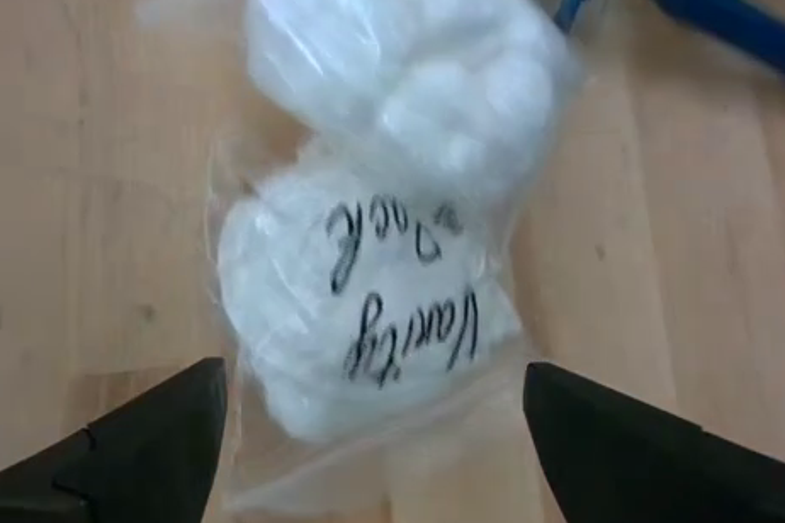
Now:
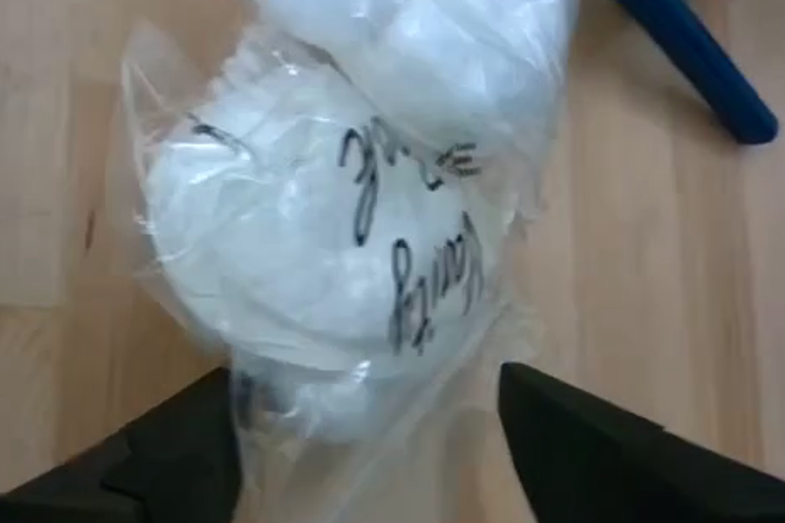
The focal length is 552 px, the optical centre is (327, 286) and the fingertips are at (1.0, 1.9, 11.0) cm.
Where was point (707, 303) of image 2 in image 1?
out of view
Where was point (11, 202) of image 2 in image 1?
[182, 294]
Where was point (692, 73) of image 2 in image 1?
[774, 60]
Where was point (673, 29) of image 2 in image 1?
[741, 28]
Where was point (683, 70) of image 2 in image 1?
[765, 59]
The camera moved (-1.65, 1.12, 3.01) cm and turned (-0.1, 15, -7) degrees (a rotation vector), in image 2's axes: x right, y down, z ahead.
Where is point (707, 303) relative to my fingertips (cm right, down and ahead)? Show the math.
In image 1: out of view, so can't triangulate
Estimated depth ≈ 17.8 cm
Right of the camera ≈ 12.4 cm
Down from the camera ≈ 0.5 cm
Offset = (right, down, depth) − fingertips = (12.4, 0.5, 17.8) − (1.0, 1.9, 11.0) = (11.4, -1.4, 6.8) cm
If I closed now, would that point be between the fingertips? no
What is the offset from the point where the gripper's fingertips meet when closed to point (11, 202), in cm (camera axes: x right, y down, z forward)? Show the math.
In image 1: (182, 294)
Lens distortion: small
Corrected for the turn = (182, 294) rotated by (0.1, -15, 7) degrees = (12, 265)
Disparity in y = 265 − 202 = 63 px
Pixels from centre = 265 − 286 = -21 px
Depth = (focal length × move down − pixels from centre × move ahead) ÷ disparity = (552 × 1.12 − (-21) × 3.01) ÷ 63 = (618.24 − (-63.21)) ÷ 63 = 681.45 ÷ 63 = 10.8 cm
Right of the camera = (x − centre x) × depth ÷ focal length = (11 − 327) × 10.8 ÷ 552 = -6.2 cm
Down from the camera = (y − centre y) × depth ÷ focal length = (202 − 286) × 10.8 ÷ 552 = -1.6 cm
Offset = (right, down, depth) − fingertips = (-6.2, -1.6, 10.8) − (1.0, 1.9, 11.0) = (-7.2, -3.5, -0.2) cm
If I closed now, would that point be between the fingertips? no
